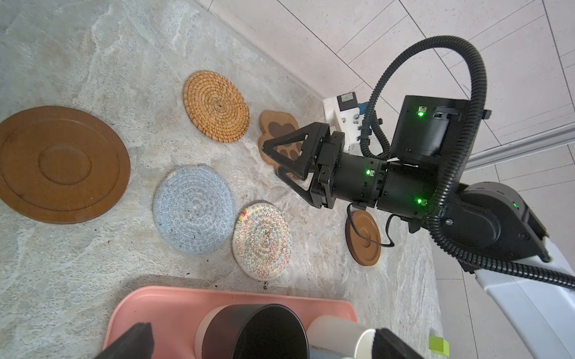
Need depth of the cream crochet coaster at (261, 239) from the camera. Reply in plain English.
=> I'd estimate 13.5 in.
Which sits in front relative to the camera, the woven rattan coaster at (215, 105) or the spot at pixel (515, 307)? Reply in plain English.
=> The spot at pixel (515, 307) is nearer the lens.
Which is the more faraway one, the tan paw-shaped coaster at (275, 120) or the grey-blue crochet coaster at (193, 209)? Reply in plain English.
=> The tan paw-shaped coaster, by depth.
Give me the range from the camera to the table at (44, 26). Reply in plain English.
=> Looks like 9.6 in.
Give me the direct distance from the tan paw-shaped coaster at (275, 120) to the cream crochet coaster at (261, 239). Reply in plain English.
=> Close to 7.9 in.
Give the 3D distance separating the woven rattan coaster at (215, 105) and the grey-blue crochet coaster at (193, 209). Reply in plain English.
=> My estimate is 6.1 in.
distance from camera to the spot at pixel (528, 101)? Reply in plain English.
=> It's 23.9 in away.
Looking at this photo, what's the depth of the spot at pixel (91, 108)? Reply in plain English.
=> I'd say 9.9 in.
